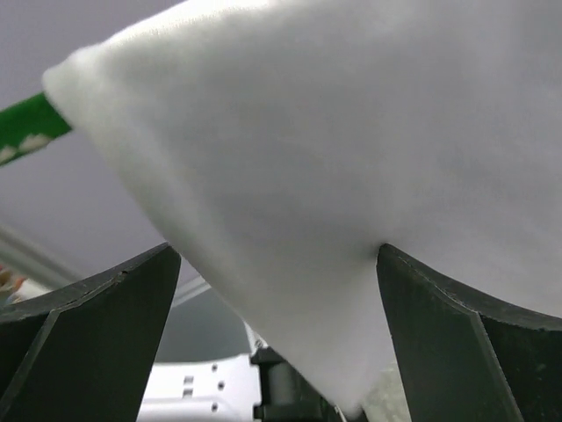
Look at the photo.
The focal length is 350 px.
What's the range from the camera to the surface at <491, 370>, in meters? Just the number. 0.063
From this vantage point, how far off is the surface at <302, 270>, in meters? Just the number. 0.136
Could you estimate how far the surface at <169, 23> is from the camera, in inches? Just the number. 3.4
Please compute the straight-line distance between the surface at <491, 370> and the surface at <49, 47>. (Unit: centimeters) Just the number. 47.9
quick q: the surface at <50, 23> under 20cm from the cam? no
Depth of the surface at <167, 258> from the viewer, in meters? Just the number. 0.135
